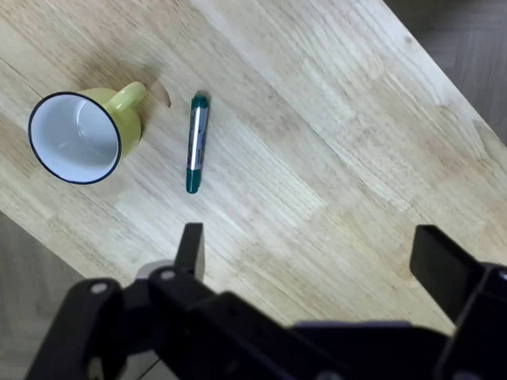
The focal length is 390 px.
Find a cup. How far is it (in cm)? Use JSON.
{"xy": [84, 122], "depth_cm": 46.2}
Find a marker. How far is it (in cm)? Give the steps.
Location: (199, 103)
Edges: (193, 193), (201, 93)
Span in pixels = √((201 − 193)² + (193 − 93)²) = 100 px
Actual span ≈ 12.1 cm
Depth = focal length × actual span ÷ span in pixels = 390 × 12.1 ÷ 100 = 47.2 cm
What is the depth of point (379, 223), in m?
0.485
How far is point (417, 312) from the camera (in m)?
0.527
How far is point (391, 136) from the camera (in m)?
0.444
